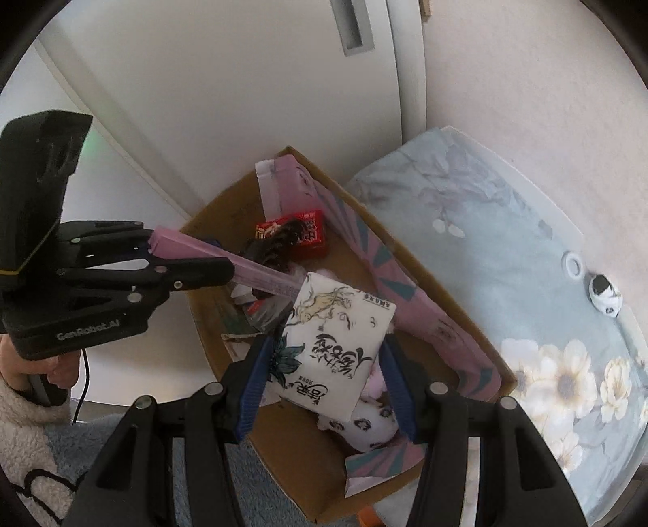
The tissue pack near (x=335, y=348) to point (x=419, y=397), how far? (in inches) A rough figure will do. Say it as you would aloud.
Two inches.
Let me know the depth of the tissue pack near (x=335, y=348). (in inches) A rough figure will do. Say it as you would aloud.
Four inches.
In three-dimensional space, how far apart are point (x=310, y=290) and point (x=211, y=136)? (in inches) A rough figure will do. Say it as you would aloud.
Twelve inches.
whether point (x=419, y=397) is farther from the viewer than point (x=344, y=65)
No.
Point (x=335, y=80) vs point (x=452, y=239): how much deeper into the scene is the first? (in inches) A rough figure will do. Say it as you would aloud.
Two inches.
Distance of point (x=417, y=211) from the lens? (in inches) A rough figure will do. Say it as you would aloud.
Eleven inches.
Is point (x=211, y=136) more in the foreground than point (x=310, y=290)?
No.
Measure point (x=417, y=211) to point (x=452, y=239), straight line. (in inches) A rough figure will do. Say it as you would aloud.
Two inches.
